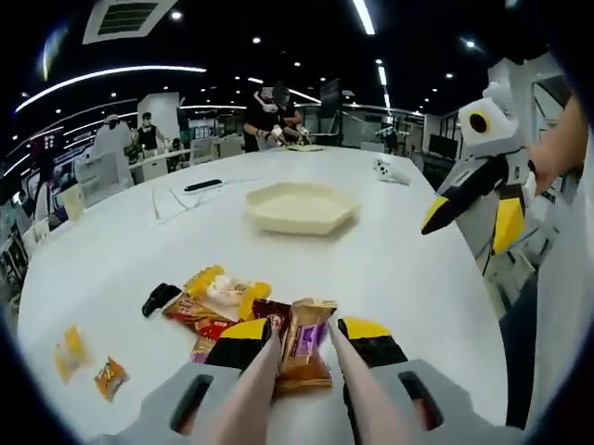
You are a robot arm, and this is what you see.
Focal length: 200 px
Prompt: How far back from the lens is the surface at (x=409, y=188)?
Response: Approx. 57.7 cm

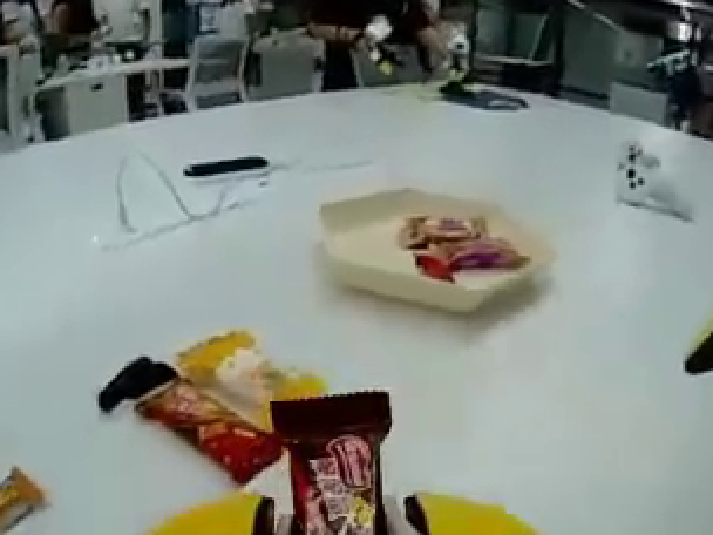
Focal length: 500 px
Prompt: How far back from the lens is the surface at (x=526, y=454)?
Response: Approx. 24.5 cm

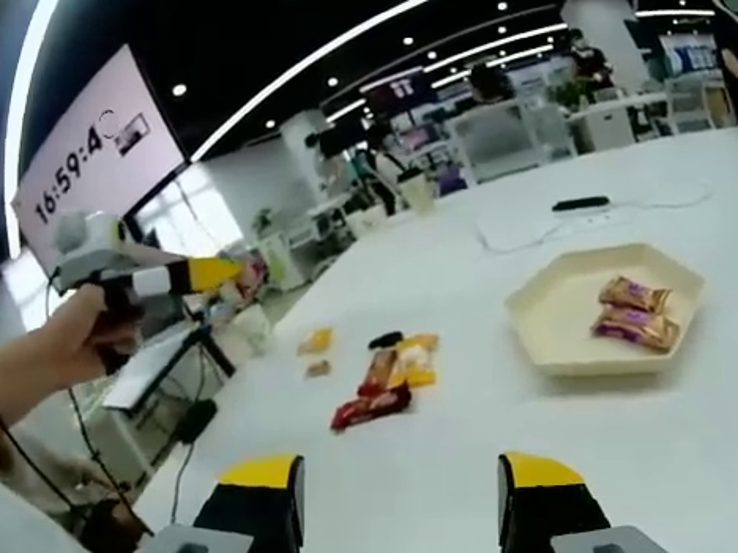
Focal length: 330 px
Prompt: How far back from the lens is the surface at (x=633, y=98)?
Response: Approx. 195.7 cm

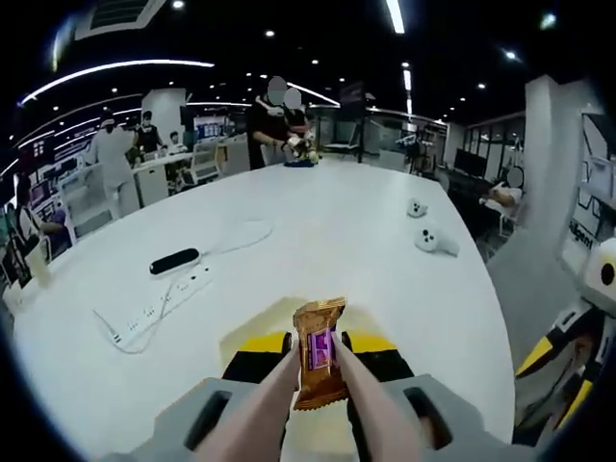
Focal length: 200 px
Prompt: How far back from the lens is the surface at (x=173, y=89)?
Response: Approx. 313.7 cm

